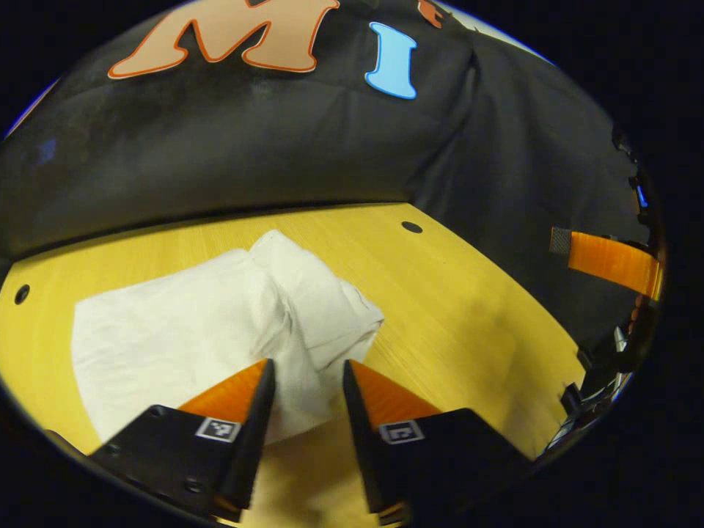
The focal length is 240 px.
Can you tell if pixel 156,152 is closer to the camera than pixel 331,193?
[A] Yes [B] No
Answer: [A] Yes
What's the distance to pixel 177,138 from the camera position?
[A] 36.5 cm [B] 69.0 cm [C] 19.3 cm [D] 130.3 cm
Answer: [C] 19.3 cm
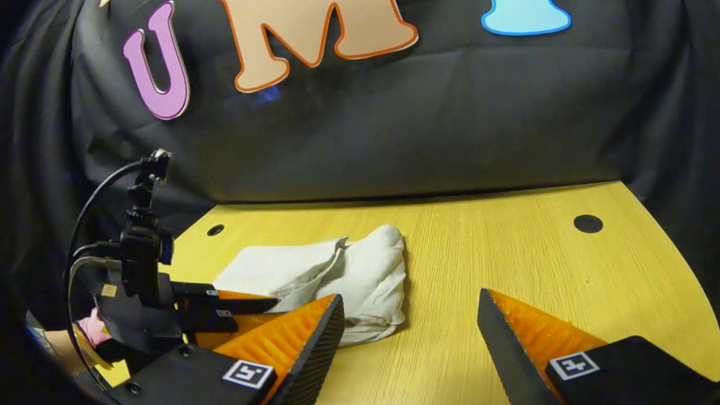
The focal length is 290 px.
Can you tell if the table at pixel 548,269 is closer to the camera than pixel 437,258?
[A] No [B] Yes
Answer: [B] Yes
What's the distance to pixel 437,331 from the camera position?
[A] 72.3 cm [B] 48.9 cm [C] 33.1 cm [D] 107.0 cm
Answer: [C] 33.1 cm
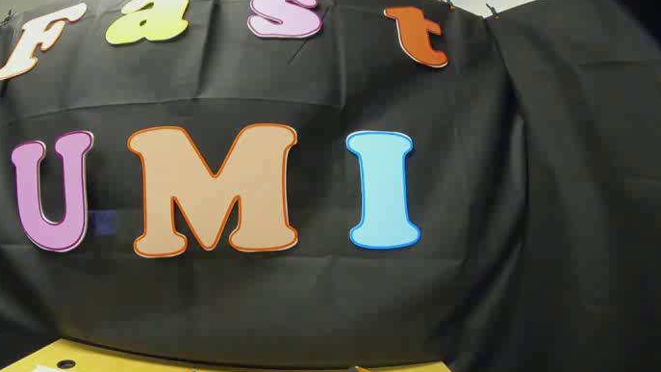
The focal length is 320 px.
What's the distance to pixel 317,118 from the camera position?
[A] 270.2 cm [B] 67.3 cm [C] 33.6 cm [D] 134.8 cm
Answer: [B] 67.3 cm
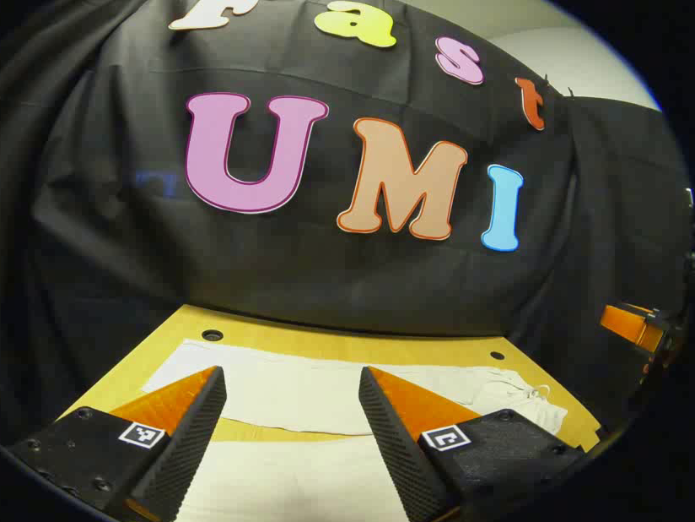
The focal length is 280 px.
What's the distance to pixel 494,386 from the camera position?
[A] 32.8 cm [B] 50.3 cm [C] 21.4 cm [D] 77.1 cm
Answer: [B] 50.3 cm
